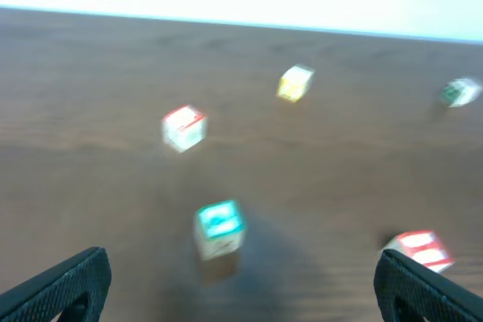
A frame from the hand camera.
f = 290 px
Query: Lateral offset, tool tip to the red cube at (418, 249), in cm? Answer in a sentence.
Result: In the left-right direction, the red cube at (418, 249) is displaced from the claw by 14.3 centimetres right.
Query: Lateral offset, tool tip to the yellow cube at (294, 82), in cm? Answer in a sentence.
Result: In the left-right direction, the yellow cube at (294, 82) is displaced from the claw by 7.3 centimetres right.
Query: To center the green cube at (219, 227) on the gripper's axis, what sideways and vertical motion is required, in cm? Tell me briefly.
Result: You'd move 1.5 centimetres left and 7.0 centimetres down.
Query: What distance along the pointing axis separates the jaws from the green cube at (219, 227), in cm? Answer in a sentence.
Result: In the pointing direction, the distance still to close between the jaws and the green cube at (219, 227) is 10.5 centimetres.
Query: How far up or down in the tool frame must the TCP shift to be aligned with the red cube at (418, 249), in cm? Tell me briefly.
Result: It's 9.2 centimetres down in the gripper's frame.
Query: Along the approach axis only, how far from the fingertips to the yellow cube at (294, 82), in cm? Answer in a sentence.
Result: Only counting the approach direction, the yellow cube at (294, 82) is forward of the fingertip plane by 32.4 centimetres.
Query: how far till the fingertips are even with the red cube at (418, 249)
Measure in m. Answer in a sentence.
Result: The approach-axis offset between the TCP and the red cube at (418, 249) is 0.105 metres.
